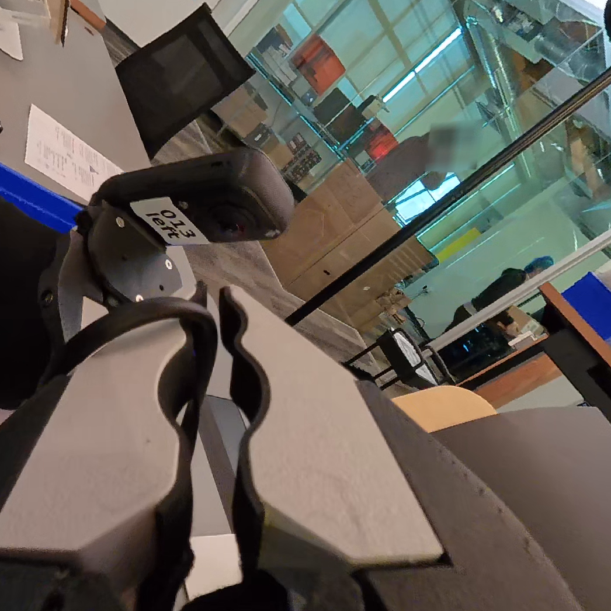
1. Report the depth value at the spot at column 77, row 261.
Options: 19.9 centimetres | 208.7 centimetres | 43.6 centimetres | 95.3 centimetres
19.9 centimetres
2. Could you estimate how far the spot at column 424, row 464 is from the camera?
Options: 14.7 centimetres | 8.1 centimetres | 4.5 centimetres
8.1 centimetres
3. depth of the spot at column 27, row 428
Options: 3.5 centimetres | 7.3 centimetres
7.3 centimetres
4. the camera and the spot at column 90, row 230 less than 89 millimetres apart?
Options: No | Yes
No
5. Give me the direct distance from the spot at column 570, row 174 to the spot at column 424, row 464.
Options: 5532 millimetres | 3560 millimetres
5532 millimetres
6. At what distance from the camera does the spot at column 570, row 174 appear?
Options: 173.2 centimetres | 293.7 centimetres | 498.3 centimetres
498.3 centimetres
